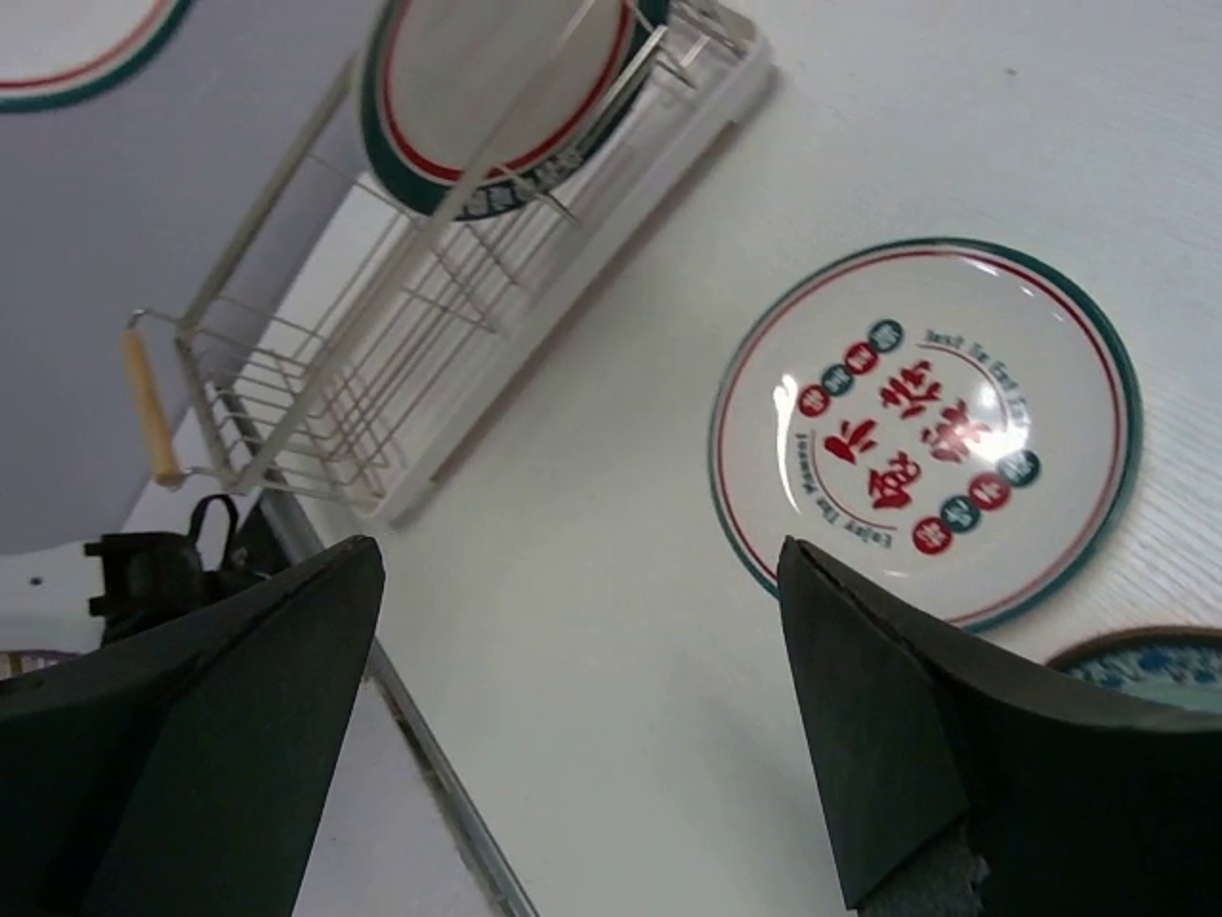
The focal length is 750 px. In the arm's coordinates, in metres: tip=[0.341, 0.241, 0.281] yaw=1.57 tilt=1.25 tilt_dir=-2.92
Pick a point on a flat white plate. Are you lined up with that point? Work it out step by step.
Flat white plate: at (927, 430)
Spot straight below the gripper: (903, 639)
Offset right in the image ≈ 0.023 m
Offset up in the image ≈ 0.101 m
Image right, in the arm's axes = (cos(yaw), sin(yaw)) = (cos(1.57), sin(1.57)) = (0.001, 1.000)
Image up, in the arm's axes = (-sin(yaw), cos(yaw)) = (-1.000, 0.001)
Move = offset right × image right + offset up × image up = 0.023 × (0.001, 1.000) + 0.101 × (-1.000, 0.001) = (-0.101, 0.023) m
New position = tip + move = (0.341, 0.241) + (-0.101, 0.023) = (0.240, 0.264) m
Distance to move = √((-0.101)² + 0.023²) = 0.104 m
Lined up (within 0.02 m)? 0.104 ≥ 0.02, so no
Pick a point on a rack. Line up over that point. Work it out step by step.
Rack: at (327, 365)
Spot straight below the gripper: (903, 639)
Offset right in the image ≈ -0.280 m
Offset up in the image ≈ 0.161 m
Image right, in the arm's axes = (cos(yaw), sin(yaw)) = (cos(1.57), sin(1.57)) = (0.001, 1.000)
Image up, in the arm's axes = (-sin(yaw), cos(yaw)) = (-1.000, 0.001)
Move = offset right × image right + offset up × image up = -0.280 × (0.001, 1.000) + 0.161 × (-1.000, 0.001) = (-0.161, -0.280) m
New position = tip + move = (0.341, 0.241) + (-0.161, -0.280) = (0.180, -0.039) m
Distance to move = √((-0.161)² + (-0.280)²) = 0.323 m
Lined up to begin with (within 0.02 m)? 0.323 ≥ 0.02, so no
